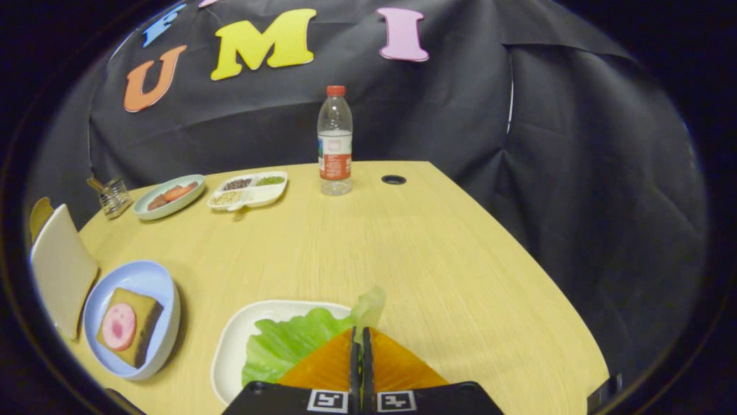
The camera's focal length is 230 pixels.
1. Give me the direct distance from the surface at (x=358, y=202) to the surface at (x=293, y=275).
roughly 21.4 cm
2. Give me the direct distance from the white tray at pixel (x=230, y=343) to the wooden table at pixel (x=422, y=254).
roughly 25.9 cm
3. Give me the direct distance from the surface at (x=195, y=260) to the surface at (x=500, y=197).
roughly 93.9 cm
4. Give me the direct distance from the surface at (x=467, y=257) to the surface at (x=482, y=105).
roughly 70.3 cm
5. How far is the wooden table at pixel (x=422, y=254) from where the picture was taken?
roughly 29.3 cm
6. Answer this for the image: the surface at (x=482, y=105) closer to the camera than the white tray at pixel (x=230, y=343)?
no
